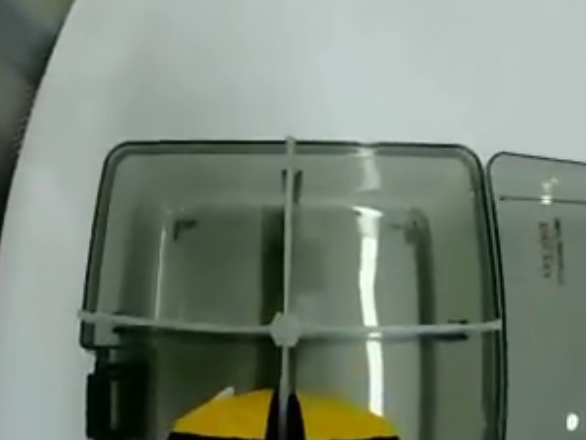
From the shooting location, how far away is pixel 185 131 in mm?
174

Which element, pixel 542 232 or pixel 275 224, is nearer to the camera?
pixel 542 232

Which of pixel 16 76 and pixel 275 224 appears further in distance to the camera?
pixel 16 76

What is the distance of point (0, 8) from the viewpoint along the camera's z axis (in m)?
0.167

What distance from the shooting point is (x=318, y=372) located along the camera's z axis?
0.464 feet

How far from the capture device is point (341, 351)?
0.144 metres

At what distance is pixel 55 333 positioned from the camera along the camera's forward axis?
147 millimetres

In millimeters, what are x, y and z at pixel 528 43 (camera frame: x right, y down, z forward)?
(133, -98, 189)

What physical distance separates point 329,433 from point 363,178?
3.10 inches

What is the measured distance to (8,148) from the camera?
191mm

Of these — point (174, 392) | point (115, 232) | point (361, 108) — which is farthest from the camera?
point (361, 108)

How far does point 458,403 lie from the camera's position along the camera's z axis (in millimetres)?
121

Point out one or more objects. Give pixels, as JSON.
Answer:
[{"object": "open clear plastic box", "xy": [100, 244]}]

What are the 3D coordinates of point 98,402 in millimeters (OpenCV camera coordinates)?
(-55, 53, 100)

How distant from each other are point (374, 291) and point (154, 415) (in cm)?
9.5

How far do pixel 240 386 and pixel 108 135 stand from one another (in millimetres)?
125

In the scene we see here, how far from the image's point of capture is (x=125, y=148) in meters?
0.119
